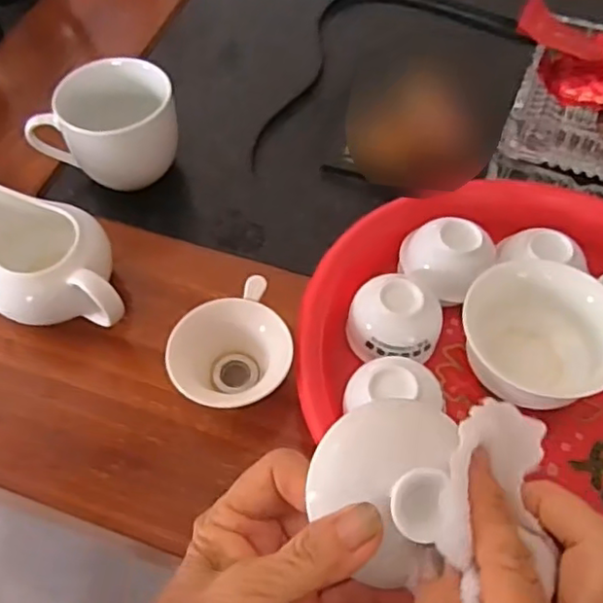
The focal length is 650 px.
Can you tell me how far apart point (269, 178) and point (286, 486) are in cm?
28.3

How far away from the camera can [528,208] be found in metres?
0.425

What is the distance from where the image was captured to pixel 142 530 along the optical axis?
335mm

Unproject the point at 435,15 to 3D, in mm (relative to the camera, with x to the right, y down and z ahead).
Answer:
(118, -253, 592)

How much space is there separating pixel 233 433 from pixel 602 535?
0.199 metres

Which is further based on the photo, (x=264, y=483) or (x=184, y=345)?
(x=184, y=345)

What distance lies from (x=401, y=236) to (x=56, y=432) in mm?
239

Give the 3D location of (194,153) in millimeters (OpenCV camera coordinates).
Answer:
(-81, -109, 483)

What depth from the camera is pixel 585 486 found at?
13.42 inches

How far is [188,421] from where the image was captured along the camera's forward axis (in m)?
0.367

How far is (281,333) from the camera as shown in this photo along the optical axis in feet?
1.160

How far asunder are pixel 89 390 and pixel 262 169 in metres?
0.211

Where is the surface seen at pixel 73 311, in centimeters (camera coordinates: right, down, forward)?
(-13.8, 0.7, 38.4)

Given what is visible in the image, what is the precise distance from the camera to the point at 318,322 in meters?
0.372

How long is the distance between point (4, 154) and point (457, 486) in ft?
1.402

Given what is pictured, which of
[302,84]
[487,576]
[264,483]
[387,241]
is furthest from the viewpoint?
[302,84]

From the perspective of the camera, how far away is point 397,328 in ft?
1.237

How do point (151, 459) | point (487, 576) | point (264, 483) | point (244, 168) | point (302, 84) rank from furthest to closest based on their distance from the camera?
1. point (302, 84)
2. point (244, 168)
3. point (151, 459)
4. point (264, 483)
5. point (487, 576)

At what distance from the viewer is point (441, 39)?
568 mm

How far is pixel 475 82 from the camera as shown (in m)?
0.532

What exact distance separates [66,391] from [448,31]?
438 millimetres

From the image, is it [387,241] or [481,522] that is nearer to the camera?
[481,522]

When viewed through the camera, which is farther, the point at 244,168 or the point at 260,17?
the point at 260,17
